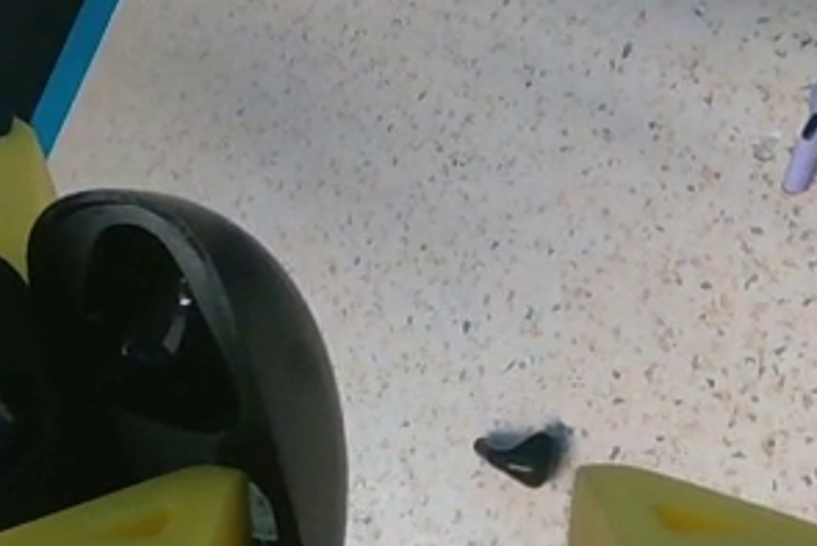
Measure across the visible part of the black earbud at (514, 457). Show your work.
Actual span ≈ 2.5 cm
Edge pixels: (484, 462), (567, 451)
Apparent span = √((567 - 484)² + (462 - 451)²) = 84 px
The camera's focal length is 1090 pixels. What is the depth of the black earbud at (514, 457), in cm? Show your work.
Distance = focal length × actual span / apparent span = 1090 × 2.5 / 84 = 32.4 cm
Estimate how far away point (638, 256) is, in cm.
32.2
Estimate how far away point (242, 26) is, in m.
0.541
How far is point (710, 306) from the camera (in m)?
0.298
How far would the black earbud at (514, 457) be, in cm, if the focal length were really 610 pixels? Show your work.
Distance = focal length × actual span / apparent span = 610 × 2.5 / 84 = 18.2 cm
